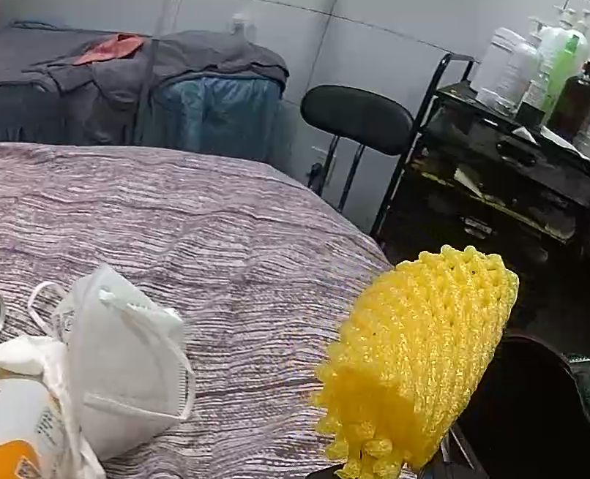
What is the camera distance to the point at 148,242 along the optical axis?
0.350 meters

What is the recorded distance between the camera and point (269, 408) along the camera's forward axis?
0.828ft

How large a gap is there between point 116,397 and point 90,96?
2.357ft

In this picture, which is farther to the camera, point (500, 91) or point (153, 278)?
point (500, 91)

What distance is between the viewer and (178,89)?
84.3 cm

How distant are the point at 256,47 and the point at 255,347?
1.098 metres

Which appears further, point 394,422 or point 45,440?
point 45,440

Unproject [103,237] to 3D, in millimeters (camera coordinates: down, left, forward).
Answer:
(-7, 158, 348)

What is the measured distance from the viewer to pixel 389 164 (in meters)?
1.181

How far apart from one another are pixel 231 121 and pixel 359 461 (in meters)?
0.996

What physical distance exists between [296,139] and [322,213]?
1.001m

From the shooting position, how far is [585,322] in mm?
1863

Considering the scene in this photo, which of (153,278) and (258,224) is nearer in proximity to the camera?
(153,278)

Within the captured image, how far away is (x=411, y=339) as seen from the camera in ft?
0.307

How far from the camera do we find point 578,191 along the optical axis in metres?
0.633

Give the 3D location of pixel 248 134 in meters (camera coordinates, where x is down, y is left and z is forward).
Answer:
(-0.263, 0.122, 1.103)

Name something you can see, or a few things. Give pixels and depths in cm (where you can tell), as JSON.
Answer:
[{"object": "white face mask", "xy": [122, 353], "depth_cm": 22.4}, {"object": "dark trash bin", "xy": [550, 437]}, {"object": "black wire cart", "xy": [514, 174]}, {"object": "black stool", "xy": [356, 112], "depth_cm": 106.2}, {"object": "yellow foam fruit net", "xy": [422, 368]}]

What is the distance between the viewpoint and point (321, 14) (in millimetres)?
1215
